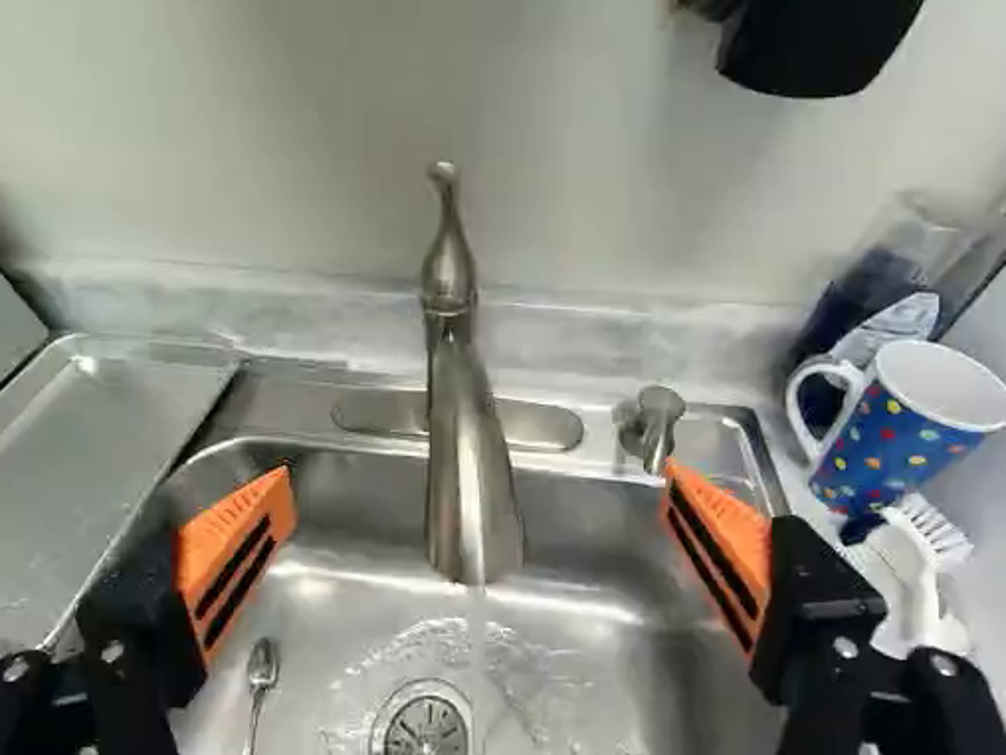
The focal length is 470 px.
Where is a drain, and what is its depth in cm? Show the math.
Location: (422, 732)
Endpoints: (371, 749), (470, 749)
Span in the image = 470 − 371 = 99 px
True span ≈ 10.2 cm
Depth = focal length × true span / span in the image = 470 × 10.2 / 99 = 48.4 cm
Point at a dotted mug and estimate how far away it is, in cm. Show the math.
Location: (923, 405)
Endpoints: (881, 347), (924, 481)
Span in the image = √((924 − 881)² + (481 − 347)²) = 141 px
True span ≈ 10.7 cm
Depth = focal length × true span / span in the image = 470 × 10.7 / 141 = 35.7 cm
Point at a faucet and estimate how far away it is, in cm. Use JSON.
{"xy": [476, 539], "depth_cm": 22.5}
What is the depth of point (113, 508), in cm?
43.3
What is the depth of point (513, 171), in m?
0.411
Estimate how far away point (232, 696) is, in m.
0.503
